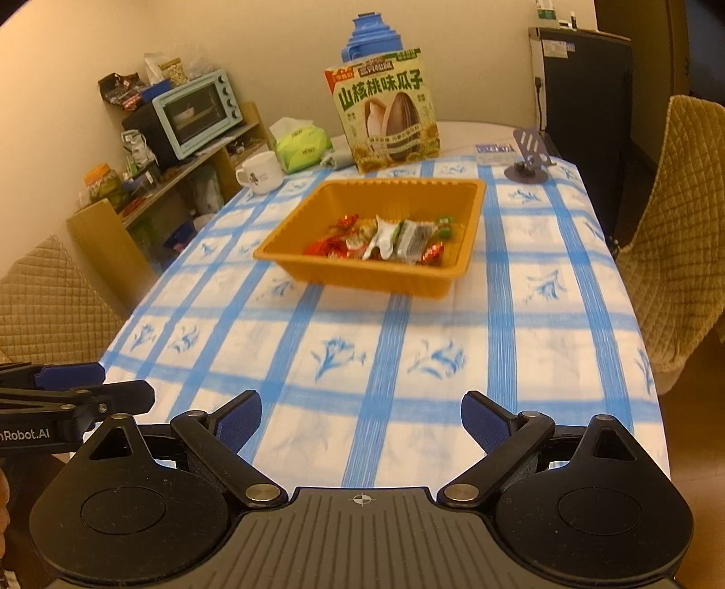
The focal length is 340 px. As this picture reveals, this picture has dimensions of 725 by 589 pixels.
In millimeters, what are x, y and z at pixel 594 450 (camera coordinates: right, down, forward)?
(56, 33, 63)

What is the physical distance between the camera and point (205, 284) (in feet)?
1.766

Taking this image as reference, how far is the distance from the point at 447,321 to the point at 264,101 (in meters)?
1.482

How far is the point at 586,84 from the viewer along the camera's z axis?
0.646m

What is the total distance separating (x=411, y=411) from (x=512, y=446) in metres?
0.238

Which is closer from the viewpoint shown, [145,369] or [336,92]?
[145,369]

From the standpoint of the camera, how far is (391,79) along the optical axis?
1.775 feet

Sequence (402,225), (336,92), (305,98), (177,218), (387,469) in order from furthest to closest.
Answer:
(177,218) > (305,98) > (336,92) > (402,225) > (387,469)

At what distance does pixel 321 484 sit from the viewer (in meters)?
0.271

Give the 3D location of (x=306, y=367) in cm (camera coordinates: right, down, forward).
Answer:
(-6.1, 5.9, 36.5)

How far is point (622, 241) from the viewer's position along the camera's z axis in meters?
1.044

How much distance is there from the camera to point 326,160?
736 millimetres

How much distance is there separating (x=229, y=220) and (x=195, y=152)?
2.588ft

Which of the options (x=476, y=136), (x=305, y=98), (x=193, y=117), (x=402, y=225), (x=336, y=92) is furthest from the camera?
(x=305, y=98)

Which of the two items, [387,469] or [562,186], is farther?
[562,186]

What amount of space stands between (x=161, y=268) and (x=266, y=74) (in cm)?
96.6

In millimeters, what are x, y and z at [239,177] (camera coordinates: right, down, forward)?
(-301, -330, 739)

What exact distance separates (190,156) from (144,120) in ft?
0.888

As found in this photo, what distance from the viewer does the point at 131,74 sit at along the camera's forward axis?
0.987m

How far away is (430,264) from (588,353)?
0.704 ft

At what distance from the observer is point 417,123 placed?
0.615 meters

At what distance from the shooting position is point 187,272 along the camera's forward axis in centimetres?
58.7

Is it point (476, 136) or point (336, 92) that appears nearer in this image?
point (336, 92)
